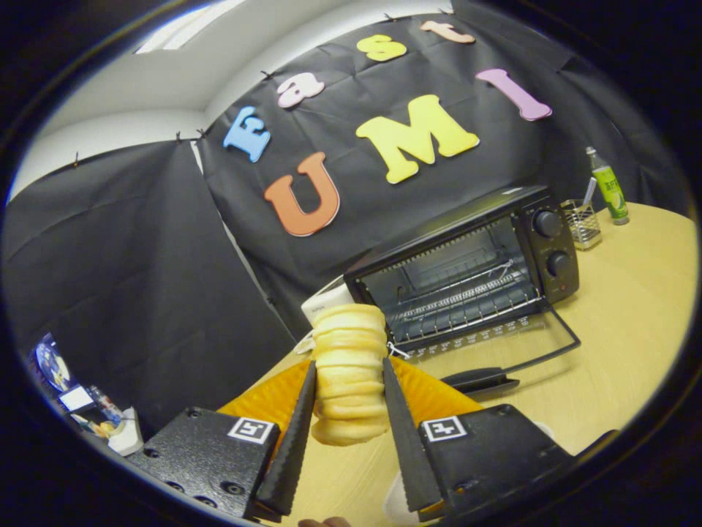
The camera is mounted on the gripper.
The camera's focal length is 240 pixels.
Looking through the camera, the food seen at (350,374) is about 11.7 centimetres away.
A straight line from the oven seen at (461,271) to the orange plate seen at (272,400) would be 48.3 centimetres long.
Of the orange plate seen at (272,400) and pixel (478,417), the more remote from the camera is the orange plate seen at (272,400).
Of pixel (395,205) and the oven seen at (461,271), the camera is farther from pixel (395,205).
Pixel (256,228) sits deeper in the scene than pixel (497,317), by 68.5 centimetres.
